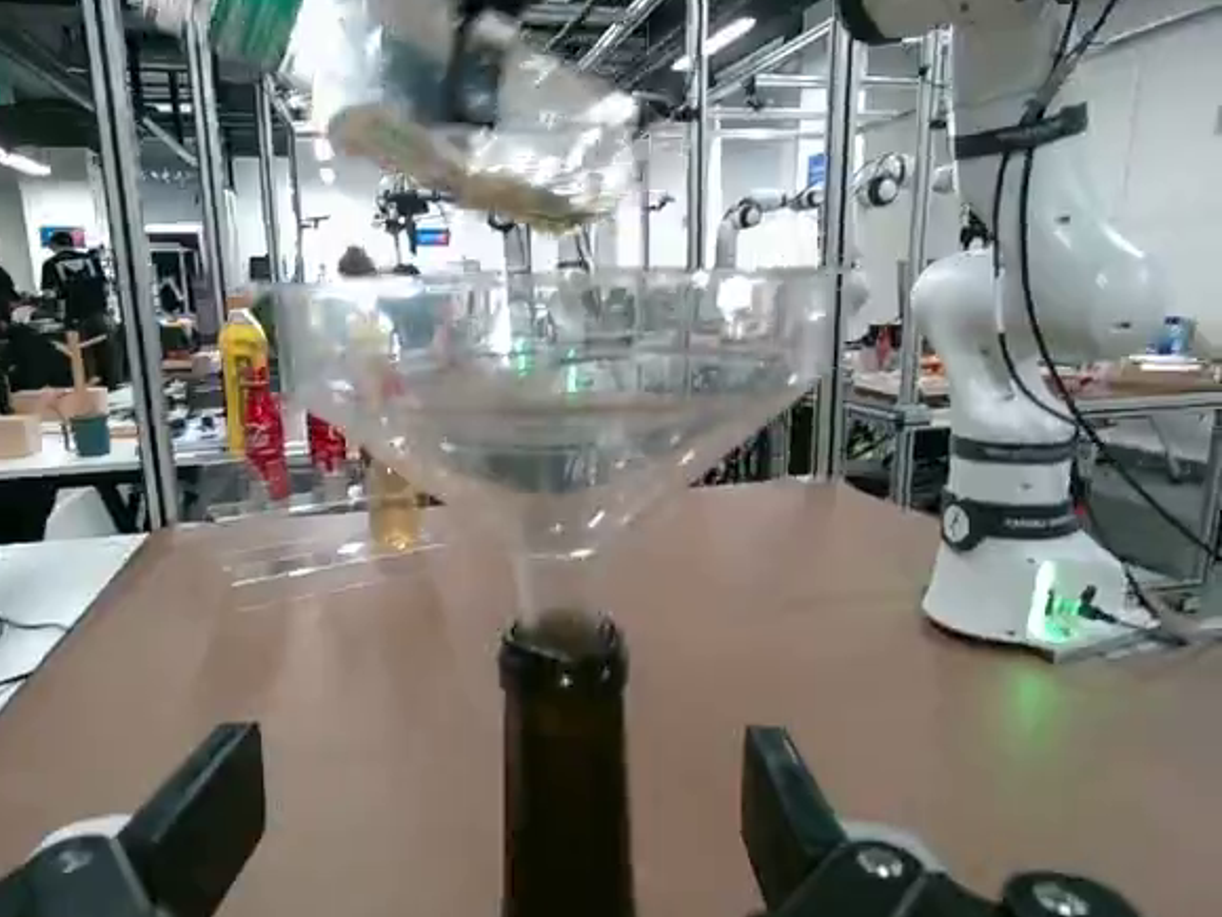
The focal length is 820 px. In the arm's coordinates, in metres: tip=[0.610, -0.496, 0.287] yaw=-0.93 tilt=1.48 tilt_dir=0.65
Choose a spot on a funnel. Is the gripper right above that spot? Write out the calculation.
Funnel: pixel (550, 401)
Spot straight below the gripper: (508, 736)
Offset right in the picture ~ 0.011 m
Offset up in the picture ~ 0.001 m
Picture right, in the arm's axes = (cos(yaw), sin(yaw)) = (cos(-0.93), sin(-0.93)) = (0.598, -0.802)
Picture up, in the arm's axes = (-sin(yaw), cos(yaw)) = (0.802, 0.598)
Move = offset right * picture right + offset up * picture up = 0.011 * (0.598, -0.802) + 0.001 * (0.802, 0.598) = (0.007, -0.008) m
Target = tip + move = (0.610, -0.496) + (0.007, -0.008) = (0.617, -0.504) m
Length of the move = sqrt(0.007**2 + (-0.008)**2) = 0.011 m
Lined up (within 0.02 m)? 0.011 < 0.02, so yes
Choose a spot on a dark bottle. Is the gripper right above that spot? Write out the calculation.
Dark bottle: pixel (569, 911)
Spot straight below the gripper: (508, 736)
Offset right in the picture ~ 0.009 m
Offset up in the picture ~ 0.018 m (measured in the arm's xy plane; from this camera angle, the point appears below the landing spot)
Picture right, in the arm's axes = (cos(yaw), sin(yaw)) = (cos(-0.93), sin(-0.93)) = (0.598, -0.802)
Picture up, in the arm's axes = (-sin(yaw), cos(yaw)) = (0.802, 0.598)
Move = offset right * picture right + offset up * picture up = 0.009 * (0.598, -0.802) + 0.018 * (0.802, 0.598) = (0.020, 0.004) m
Target = tip + move = (0.610, -0.496) + (0.020, 0.004) = (0.630, -0.492) m
Length of the move = sqrt(0.020**2 + 0.004**2) = 0.02040 m
Lined up (within 0.02 m)? 0.02040 >= 0.02, so no
